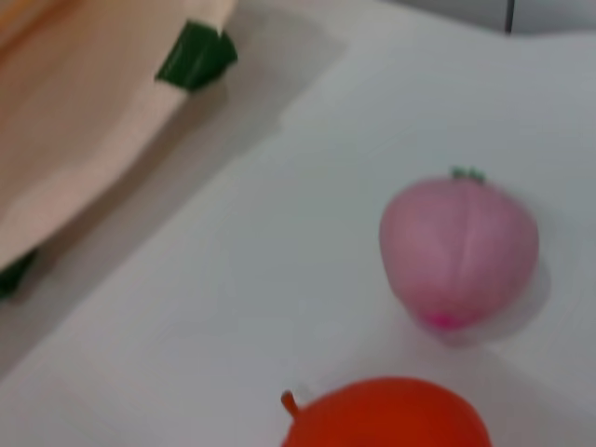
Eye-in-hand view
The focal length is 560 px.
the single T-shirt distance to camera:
not in view
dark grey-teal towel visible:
0
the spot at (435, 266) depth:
8.9 in
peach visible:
1
